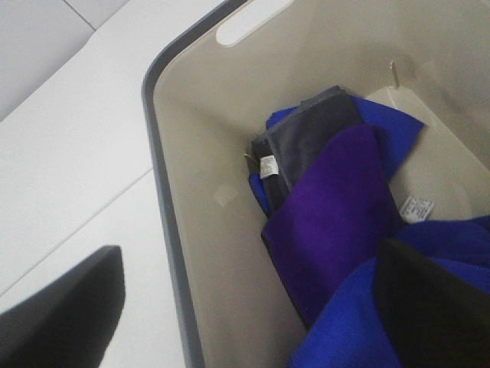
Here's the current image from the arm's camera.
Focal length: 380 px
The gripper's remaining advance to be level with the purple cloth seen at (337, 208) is 0.214 m.
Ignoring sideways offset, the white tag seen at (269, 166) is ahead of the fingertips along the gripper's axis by 0.297 m.
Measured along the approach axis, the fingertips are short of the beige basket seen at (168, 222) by 0.128 m.
